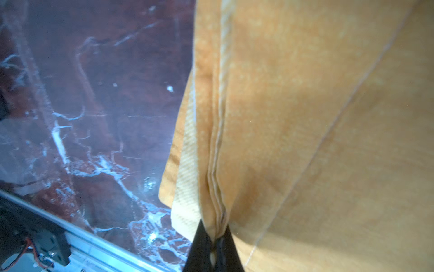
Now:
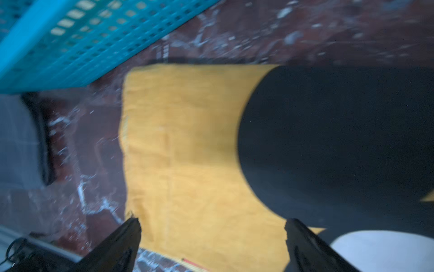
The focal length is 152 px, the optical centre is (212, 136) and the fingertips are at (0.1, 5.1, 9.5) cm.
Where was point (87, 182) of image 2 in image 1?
[67, 127]
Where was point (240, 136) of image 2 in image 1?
out of view
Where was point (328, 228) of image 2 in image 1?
out of view
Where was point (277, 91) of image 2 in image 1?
out of view
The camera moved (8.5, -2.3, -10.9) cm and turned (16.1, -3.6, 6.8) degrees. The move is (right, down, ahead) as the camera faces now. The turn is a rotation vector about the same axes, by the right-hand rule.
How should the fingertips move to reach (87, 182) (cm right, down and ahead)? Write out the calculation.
In image 1: (67, 127)
Lens distortion: small
With the camera's turn undone = (67, 127) rotated by (-16.1, 3.6, -6.8) degrees = (82, 186)
Disparity in x = 82 - 87 = -5 px, too small to triangulate
Depth ≈ 25.6 cm
Right of the camera ≈ -21.1 cm
Down from the camera ≈ 7.2 cm
Offset = (right, down, depth) - fingertips = (-21.1, 7.2, 25.6) - (0.1, 5.1, 9.5) = (-21.2, 2.1, 16.1) cm
Is that point where the fingertips would close? no
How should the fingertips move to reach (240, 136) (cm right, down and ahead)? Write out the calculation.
In image 1: out of view, so can't triangulate
Depth ≈ 14.8 cm
Right of the camera = (x - centre x) · depth / focal length = (240 - 212) · 14.8 / 152 = 2.7 cm
Down from the camera = (y - centre y) · depth / focal length = (136 - 136) · 14.8 / 152 = 0.0 cm
Offset = (right, down, depth) - fingertips = (2.7, 0.0, 14.8) - (0.1, 5.1, 9.5) = (2.6, -5.1, 5.3) cm
Is that point where the fingertips would close? no
